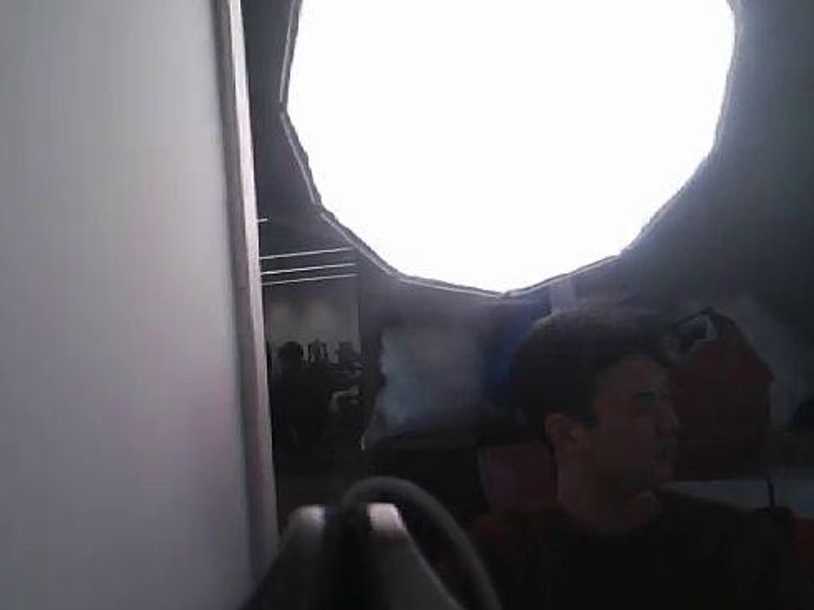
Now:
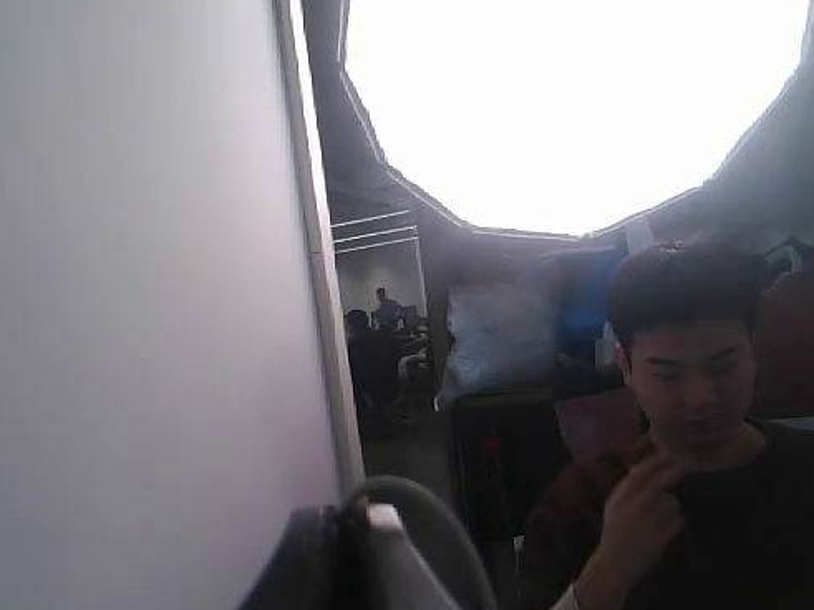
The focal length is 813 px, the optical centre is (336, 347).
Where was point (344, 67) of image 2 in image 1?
[285, 109]
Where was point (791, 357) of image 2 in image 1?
[702, 421]
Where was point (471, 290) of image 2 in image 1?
[404, 333]
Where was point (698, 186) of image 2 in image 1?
[617, 254]
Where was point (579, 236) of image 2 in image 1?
[502, 293]
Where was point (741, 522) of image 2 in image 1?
[633, 585]
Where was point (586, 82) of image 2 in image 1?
[517, 146]
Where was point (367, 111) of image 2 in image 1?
[305, 154]
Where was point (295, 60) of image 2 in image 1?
[236, 98]
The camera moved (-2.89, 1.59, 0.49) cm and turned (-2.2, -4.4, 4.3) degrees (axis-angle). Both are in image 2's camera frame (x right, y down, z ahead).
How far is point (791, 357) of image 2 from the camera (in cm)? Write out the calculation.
Match in image 1: (702, 421)
Lens distortion: small
Without the rotation = (702, 421) rotated by (2.2, 4.4, -4.3) degrees = (783, 361)
Parallax in x = 783 - 791 = -8 px, too small to triangulate
Estimated depth ≈ 359.4 cm
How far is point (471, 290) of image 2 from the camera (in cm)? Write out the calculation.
Match in image 1: (404, 333)
Lens distortion: small
Without the rotation = (404, 333) rotated by (2.2, 4.4, -4.3) degrees = (465, 294)
Parallax in x = 465 - 471 = -6 px, too small to triangulate
Estimated depth ≈ 405.4 cm
